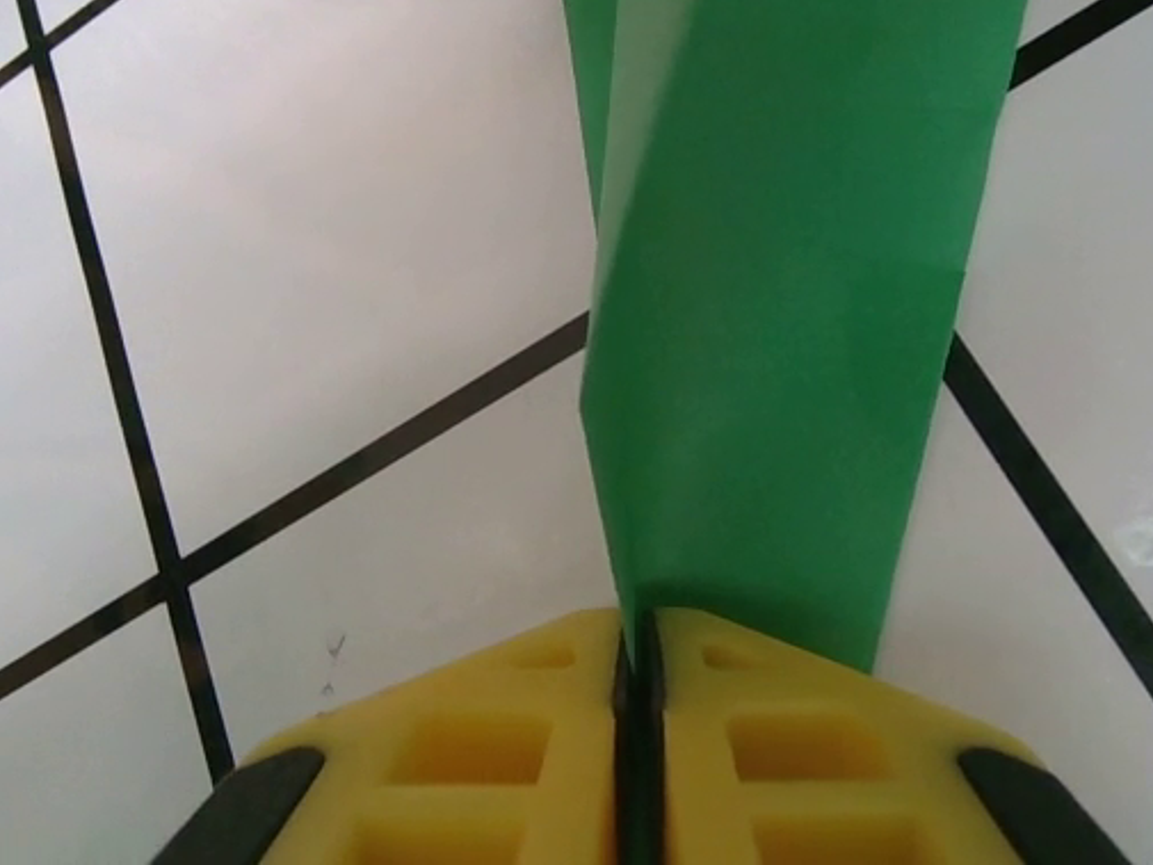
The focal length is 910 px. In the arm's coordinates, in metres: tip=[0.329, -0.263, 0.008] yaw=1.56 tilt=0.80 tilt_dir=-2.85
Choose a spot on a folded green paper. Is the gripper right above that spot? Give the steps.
Folded green paper: at (795, 227)
Going straight down, the gripper lands at: (655, 649)
Gap right in the image ≈ 0.018 m
Gap up in the image ≈ 0.046 m
Image right, in the arm's axes = (cos(yaw), sin(yaw)) = (cos(1.56), sin(1.56)) = (0.011, 1.000)
Image up, in the arm's axes = (-sin(yaw), cos(yaw)) = (-1.000, 0.011)
Move = gap right × image right + gap up × image up = 0.018 × (0.011, 1.000) + 0.046 × (-1.000, 0.011) = (-0.046, 0.019) m
Target = tip + move = (0.329, -0.263) + (-0.046, 0.019) = (0.283, -0.244) m
Distance to move = √((-0.046)² + 0.019²) = 0.050 m
Lined up (within 0.02 m)? 0.050 ≥ 0.02, so no
